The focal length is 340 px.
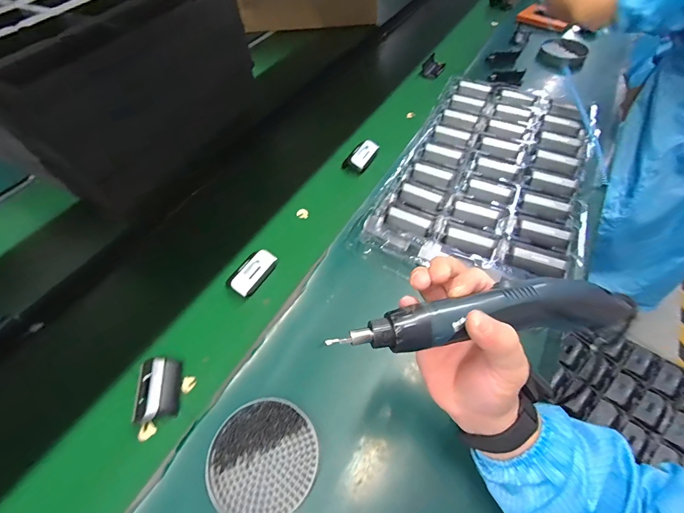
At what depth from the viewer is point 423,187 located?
1.844 ft

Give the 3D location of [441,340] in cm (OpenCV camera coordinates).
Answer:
(7.1, 6.0, 24.5)

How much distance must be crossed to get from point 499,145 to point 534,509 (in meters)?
0.533

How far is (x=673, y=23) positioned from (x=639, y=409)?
727mm

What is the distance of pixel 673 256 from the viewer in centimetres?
74.8

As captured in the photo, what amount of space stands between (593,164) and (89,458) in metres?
0.883

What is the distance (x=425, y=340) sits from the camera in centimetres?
24.3

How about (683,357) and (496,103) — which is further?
(683,357)

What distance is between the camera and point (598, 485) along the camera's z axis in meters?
0.294

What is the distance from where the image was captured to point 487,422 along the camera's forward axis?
0.937 ft

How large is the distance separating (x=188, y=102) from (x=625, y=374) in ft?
3.515

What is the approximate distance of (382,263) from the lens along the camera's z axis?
51.4cm

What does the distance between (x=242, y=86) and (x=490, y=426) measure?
0.731 m

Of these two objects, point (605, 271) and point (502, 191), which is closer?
point (502, 191)

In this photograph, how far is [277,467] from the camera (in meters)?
0.363

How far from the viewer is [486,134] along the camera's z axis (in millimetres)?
641

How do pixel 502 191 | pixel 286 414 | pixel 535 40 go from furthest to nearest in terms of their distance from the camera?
pixel 535 40
pixel 502 191
pixel 286 414

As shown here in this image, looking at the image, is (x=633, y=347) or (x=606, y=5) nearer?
(x=606, y=5)

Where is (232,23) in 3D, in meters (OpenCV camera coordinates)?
(-0.209, -0.444, 0.652)

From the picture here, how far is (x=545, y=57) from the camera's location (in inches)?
35.16

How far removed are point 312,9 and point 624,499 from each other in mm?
1364

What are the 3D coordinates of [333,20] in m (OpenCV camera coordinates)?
(-0.029, -0.793, 1.154)

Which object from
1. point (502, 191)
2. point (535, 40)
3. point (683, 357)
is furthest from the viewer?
point (683, 357)
